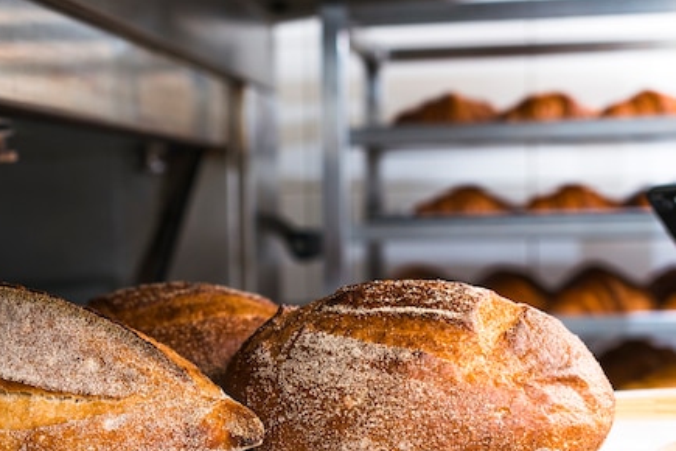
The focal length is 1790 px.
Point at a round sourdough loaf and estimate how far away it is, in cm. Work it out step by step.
Pixel: (425, 386)
Edge pixels: (229, 374), (614, 402)
Size in pixels = √((614 - 229)² + (402 - 374)²) = 386 px
Physical size ≈ 22.0 cm
Depth = focal length · physical size / size in pixels = 1790 · 22.0 / 386 = 102.0 cm
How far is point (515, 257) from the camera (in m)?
2.283
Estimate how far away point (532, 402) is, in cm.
101.0
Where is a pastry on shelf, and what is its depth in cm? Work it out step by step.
Pixel: (448, 111)
Edge pixels: (393, 120), (493, 108)
Size in pixels = √((493 - 393)² + (120 - 108)²) = 101 px
Physical size ≈ 11.6 cm
Depth = focal length · physical size / size in pixels = 1790 · 11.6 / 101 = 205.6 cm
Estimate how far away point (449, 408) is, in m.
1.004
